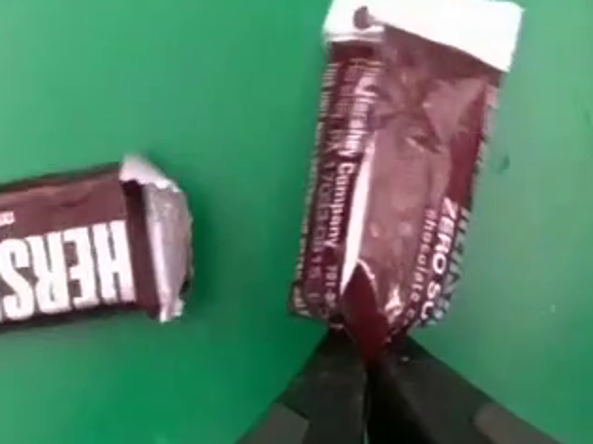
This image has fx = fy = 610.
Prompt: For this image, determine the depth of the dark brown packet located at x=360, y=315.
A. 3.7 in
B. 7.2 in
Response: A. 3.7 in

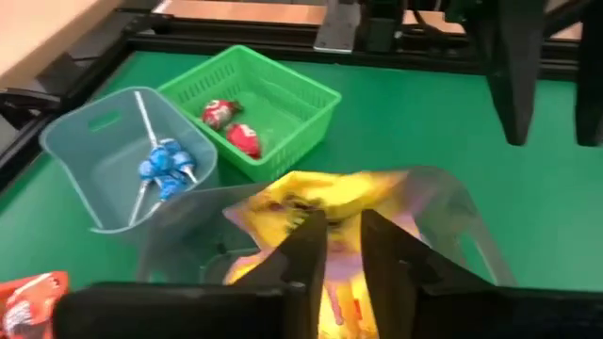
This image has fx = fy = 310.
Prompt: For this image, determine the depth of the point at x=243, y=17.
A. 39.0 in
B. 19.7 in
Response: B. 19.7 in

